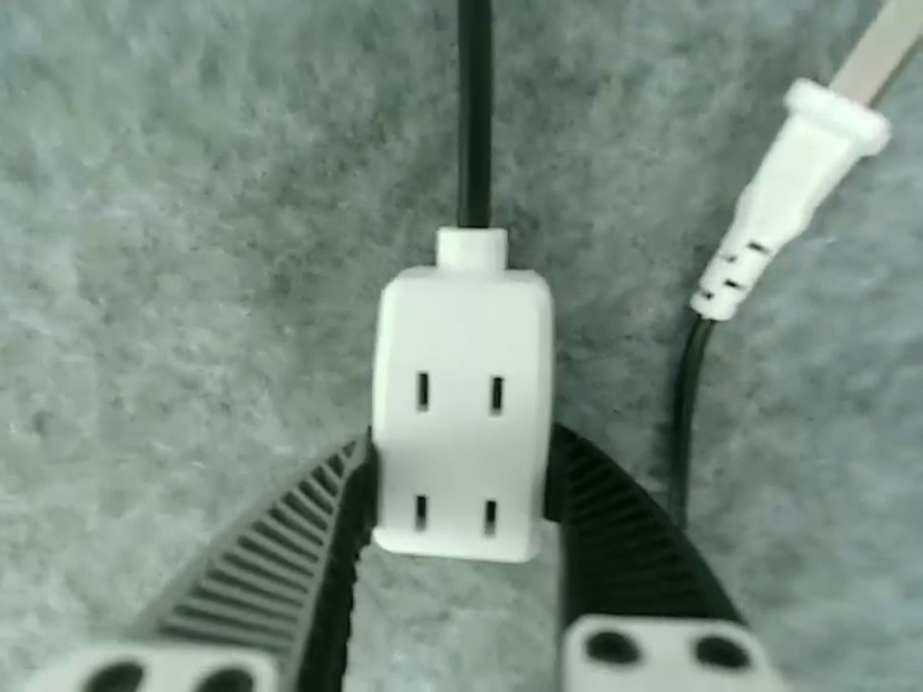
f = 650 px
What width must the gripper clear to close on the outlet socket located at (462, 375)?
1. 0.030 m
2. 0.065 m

1

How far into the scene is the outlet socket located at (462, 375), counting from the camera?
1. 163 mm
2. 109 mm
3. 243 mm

2

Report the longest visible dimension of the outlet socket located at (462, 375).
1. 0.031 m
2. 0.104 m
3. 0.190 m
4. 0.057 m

4

